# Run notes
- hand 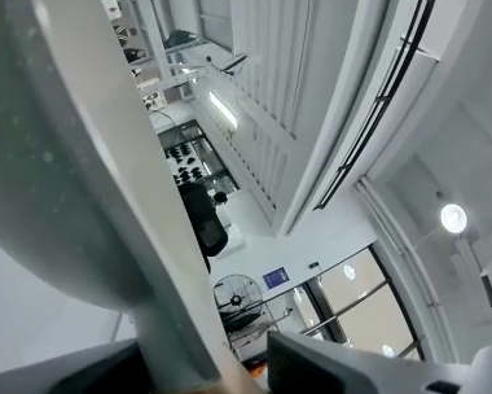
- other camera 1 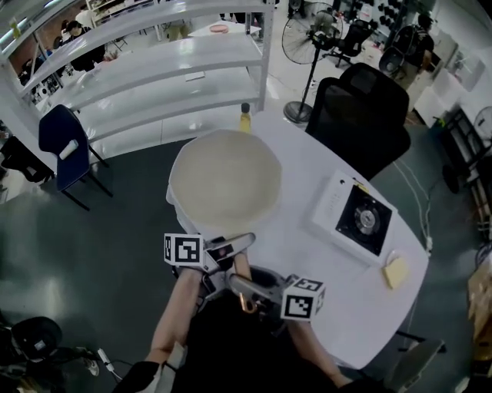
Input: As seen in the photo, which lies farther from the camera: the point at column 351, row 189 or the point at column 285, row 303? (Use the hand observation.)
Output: point at column 351, row 189
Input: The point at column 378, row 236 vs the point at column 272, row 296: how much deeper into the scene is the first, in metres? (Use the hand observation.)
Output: 0.80
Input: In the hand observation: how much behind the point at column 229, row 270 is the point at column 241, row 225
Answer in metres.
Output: 0.55
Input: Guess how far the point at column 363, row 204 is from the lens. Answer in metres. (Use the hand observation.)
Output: 4.64
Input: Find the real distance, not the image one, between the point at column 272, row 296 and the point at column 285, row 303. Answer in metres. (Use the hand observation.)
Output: 0.41
